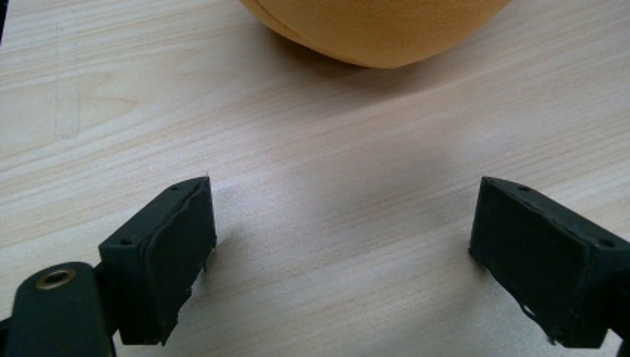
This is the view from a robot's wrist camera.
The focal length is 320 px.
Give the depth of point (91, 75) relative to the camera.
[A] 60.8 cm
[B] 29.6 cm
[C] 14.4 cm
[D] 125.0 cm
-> C
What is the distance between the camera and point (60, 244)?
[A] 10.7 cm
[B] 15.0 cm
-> A
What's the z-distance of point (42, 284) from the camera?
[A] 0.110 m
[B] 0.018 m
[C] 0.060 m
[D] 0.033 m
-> C
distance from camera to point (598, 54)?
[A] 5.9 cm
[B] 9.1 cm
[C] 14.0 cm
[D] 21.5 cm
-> C
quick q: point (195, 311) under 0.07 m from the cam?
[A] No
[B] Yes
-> A
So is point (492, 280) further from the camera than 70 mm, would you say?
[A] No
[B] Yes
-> B
